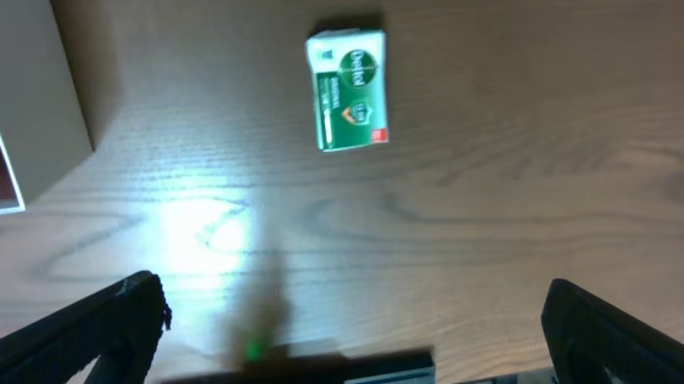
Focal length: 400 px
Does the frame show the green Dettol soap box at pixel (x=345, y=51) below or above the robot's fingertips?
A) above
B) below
A) above
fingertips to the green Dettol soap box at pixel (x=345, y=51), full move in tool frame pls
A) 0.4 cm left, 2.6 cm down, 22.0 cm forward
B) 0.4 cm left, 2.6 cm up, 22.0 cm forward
B) 0.4 cm left, 2.6 cm up, 22.0 cm forward
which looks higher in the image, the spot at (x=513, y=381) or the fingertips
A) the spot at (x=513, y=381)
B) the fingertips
B) the fingertips
